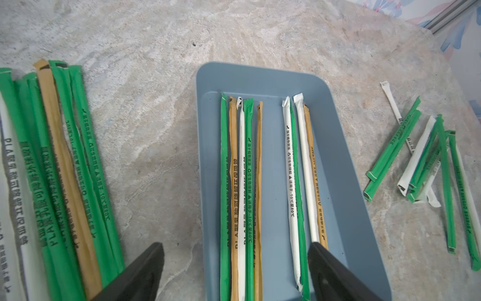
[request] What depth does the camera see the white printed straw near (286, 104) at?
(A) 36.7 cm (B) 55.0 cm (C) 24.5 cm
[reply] (C)
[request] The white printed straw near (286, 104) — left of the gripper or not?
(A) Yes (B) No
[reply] (B)
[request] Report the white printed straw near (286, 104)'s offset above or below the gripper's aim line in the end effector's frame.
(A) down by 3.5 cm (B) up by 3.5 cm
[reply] (B)
